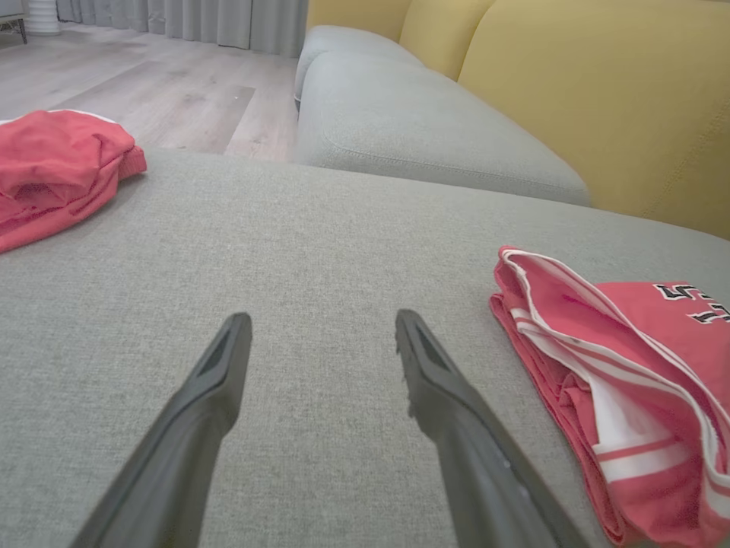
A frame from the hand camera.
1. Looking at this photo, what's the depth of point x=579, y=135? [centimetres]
88.6 cm.
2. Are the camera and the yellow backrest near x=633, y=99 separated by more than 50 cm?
Yep.
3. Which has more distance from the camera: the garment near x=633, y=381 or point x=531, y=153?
Point x=531, y=153.
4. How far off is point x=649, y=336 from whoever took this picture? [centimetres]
24.0 cm.
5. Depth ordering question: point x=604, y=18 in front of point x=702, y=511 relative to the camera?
Nope.
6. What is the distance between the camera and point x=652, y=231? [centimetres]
50.3 cm.
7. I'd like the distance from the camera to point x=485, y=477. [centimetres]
6.2 cm.
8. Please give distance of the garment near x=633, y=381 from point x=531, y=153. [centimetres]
70.6 cm.
